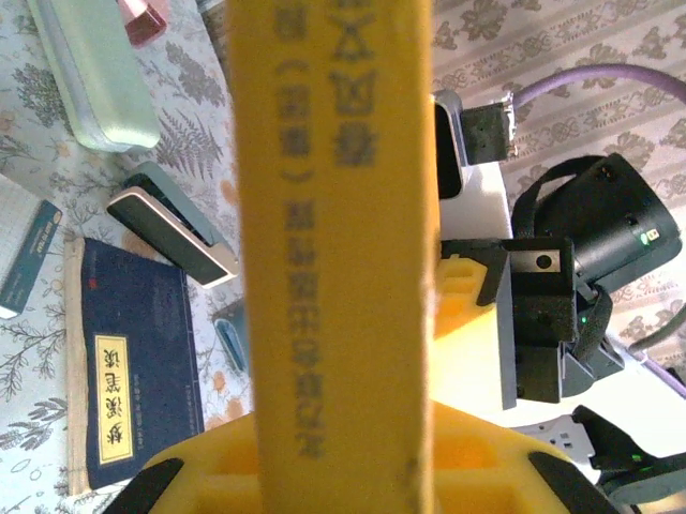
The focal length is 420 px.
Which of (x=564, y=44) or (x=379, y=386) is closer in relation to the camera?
(x=379, y=386)

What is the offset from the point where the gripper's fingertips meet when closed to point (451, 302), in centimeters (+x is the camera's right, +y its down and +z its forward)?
(3.2, -2.0, 3.9)

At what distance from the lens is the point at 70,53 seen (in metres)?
0.358

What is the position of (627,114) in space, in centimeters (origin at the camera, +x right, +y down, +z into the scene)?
(43.5, -22.3, 64.0)

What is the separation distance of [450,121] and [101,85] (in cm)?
34.0

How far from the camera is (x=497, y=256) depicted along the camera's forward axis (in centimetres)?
15.0

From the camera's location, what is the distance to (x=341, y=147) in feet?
0.145

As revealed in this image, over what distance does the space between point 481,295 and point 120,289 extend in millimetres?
318

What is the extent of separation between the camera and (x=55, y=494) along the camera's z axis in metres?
0.265

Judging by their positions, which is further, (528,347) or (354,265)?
(528,347)

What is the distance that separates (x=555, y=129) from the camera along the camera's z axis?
0.667 meters

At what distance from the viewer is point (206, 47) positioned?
68.3cm

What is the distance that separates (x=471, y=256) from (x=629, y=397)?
0.943 ft

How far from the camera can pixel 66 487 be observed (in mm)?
272

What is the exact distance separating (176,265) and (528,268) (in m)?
0.368

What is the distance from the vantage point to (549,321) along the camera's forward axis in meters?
0.166

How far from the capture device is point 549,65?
0.653 m

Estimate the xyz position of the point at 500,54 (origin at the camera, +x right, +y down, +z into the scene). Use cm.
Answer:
(24.7, -32.8, 66.6)

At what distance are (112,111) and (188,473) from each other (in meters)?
0.389

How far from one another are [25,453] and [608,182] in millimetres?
375

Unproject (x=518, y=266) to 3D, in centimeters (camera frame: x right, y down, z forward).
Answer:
(7.2, 0.4, 17.4)

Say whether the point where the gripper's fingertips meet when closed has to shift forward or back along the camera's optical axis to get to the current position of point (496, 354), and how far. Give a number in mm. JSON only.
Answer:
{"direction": "forward", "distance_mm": 32}

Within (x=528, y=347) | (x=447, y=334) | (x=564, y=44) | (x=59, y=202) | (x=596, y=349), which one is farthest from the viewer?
(x=564, y=44)

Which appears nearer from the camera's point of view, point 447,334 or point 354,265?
point 354,265

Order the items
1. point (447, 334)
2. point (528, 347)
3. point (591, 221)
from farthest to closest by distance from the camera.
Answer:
point (591, 221) > point (528, 347) > point (447, 334)

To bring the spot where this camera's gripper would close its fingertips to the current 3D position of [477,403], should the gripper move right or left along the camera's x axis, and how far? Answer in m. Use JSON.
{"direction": "right", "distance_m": 0.038}

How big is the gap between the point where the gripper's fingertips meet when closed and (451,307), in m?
0.051
